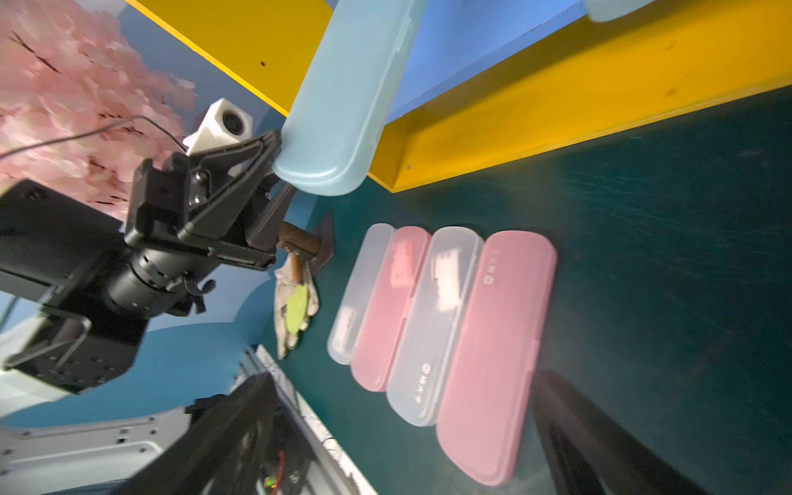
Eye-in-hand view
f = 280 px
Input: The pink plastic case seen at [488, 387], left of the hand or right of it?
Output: right
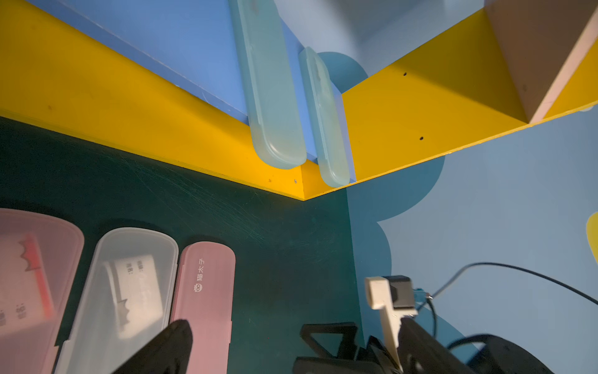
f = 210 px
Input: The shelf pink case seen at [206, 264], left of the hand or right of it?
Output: left
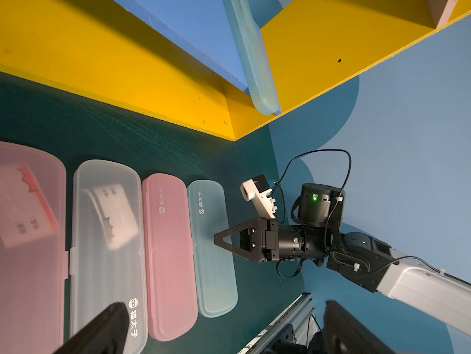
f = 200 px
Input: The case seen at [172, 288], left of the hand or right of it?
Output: left
